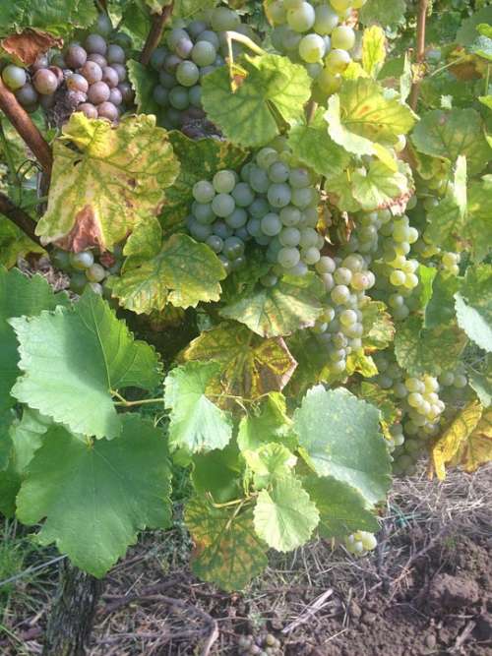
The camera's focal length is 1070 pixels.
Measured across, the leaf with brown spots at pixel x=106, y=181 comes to 11.0 cm.
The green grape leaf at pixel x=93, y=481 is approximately 10.6 cm in width.
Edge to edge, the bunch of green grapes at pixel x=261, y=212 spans 9.2 cm.
